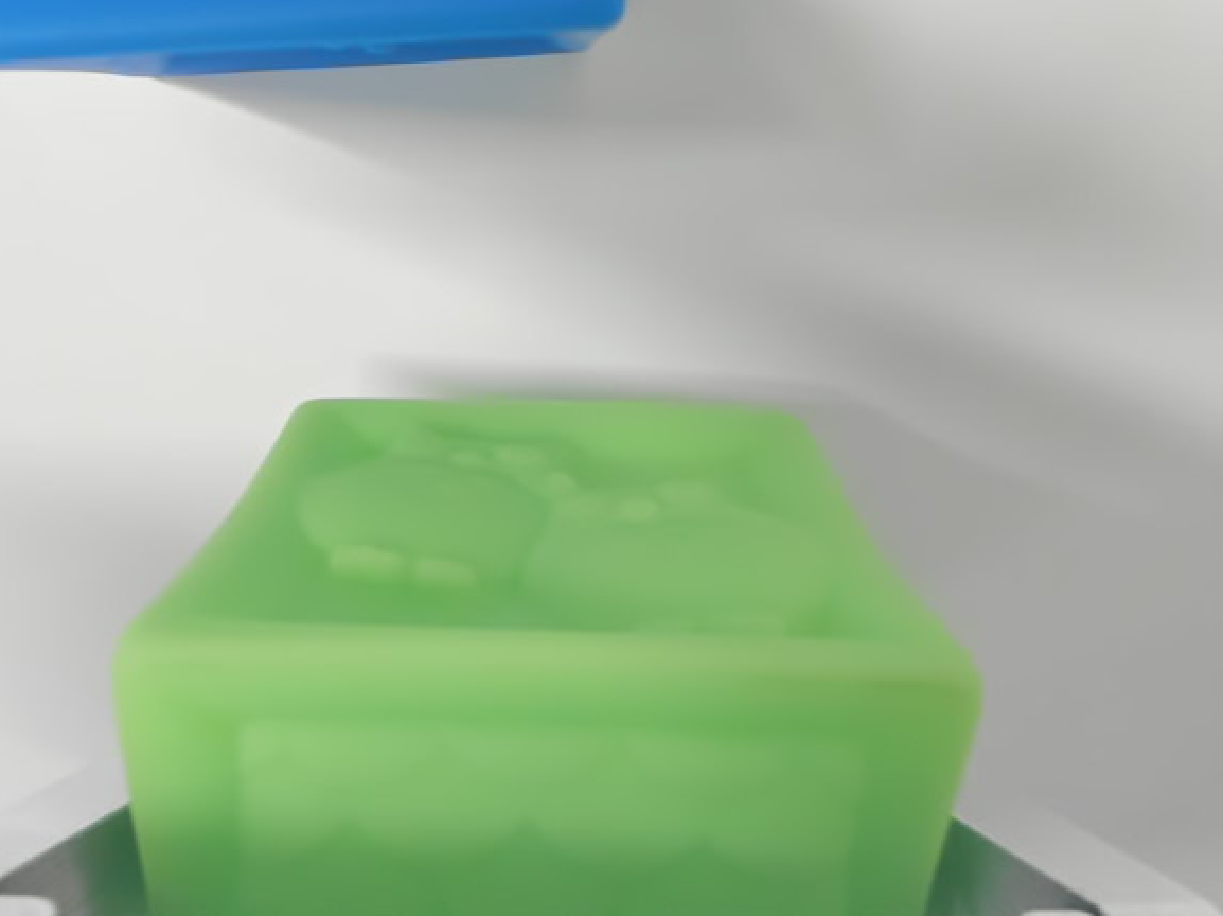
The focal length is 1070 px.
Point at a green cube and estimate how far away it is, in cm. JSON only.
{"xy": [499, 658], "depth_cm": 7.0}
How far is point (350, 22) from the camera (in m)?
0.078
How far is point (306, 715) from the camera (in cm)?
7.1
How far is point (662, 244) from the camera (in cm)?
13.4
